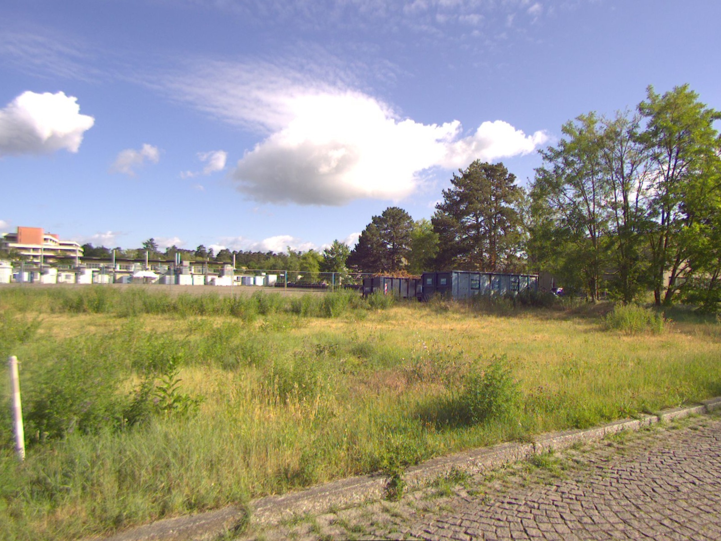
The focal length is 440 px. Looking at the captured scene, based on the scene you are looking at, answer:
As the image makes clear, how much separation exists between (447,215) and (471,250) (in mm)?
5972

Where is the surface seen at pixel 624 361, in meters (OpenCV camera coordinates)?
(4.34, 1.45, 7.03)

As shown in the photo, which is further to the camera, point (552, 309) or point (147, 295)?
point (552, 309)

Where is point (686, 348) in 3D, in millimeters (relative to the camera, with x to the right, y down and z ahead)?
(6581, 1511, 8539)

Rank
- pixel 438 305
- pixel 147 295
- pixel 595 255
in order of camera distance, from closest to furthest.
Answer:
1. pixel 147 295
2. pixel 438 305
3. pixel 595 255

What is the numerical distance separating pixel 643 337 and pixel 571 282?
35.1ft

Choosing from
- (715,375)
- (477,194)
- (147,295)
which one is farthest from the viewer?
(477,194)

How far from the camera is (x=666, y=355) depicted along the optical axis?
7244mm

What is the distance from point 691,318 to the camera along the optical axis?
15.5 metres

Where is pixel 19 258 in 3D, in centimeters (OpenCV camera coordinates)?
(-1763, -61, 2421)

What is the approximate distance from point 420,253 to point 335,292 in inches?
2451

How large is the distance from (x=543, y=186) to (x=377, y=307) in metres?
11.6

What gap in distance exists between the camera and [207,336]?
821 cm

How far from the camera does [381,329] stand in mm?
11354

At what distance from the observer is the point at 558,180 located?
2293 cm

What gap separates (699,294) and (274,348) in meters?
18.2

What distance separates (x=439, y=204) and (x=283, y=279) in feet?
121

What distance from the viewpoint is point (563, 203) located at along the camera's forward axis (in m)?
24.9

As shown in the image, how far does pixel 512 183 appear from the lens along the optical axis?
6535cm

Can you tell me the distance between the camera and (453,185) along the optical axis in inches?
2454

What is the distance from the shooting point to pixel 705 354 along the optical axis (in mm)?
6986

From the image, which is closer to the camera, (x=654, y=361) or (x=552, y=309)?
(x=654, y=361)

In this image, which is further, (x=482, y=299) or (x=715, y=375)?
(x=482, y=299)
